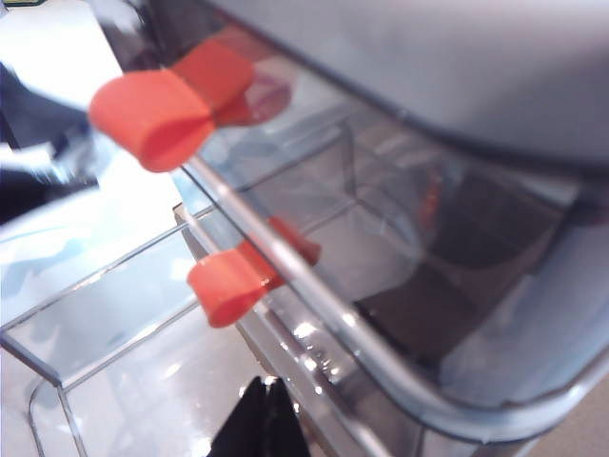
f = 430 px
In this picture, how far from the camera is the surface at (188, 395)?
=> 0.260 m
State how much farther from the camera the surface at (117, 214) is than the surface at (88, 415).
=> 0.113 m
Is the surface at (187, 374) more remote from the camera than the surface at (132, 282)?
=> No
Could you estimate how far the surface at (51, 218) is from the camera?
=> 0.376 m
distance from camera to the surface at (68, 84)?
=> 0.534 m
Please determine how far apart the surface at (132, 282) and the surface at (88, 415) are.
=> 0.095 m
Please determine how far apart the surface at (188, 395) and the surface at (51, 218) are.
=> 0.219 m
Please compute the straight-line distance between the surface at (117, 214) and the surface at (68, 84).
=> 0.267 m
